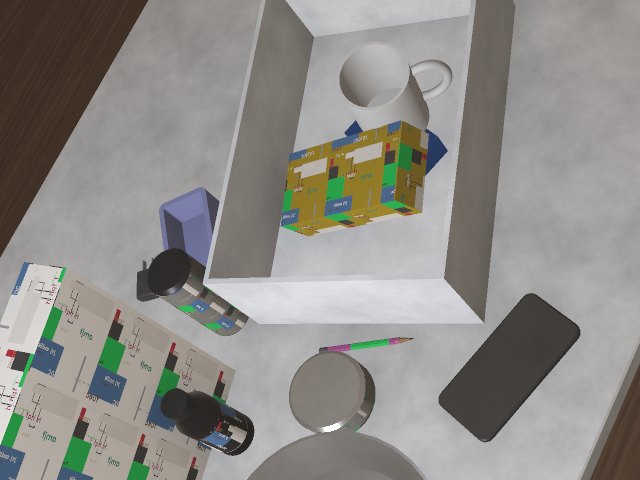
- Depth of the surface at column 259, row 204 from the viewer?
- 116.7 cm
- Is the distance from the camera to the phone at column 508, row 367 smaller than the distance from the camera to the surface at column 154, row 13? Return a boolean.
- true
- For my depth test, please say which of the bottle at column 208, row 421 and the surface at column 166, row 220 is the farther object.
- the surface at column 166, row 220
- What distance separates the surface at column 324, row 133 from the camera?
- 123.2 cm
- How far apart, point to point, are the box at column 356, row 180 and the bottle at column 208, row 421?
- 28.5 cm
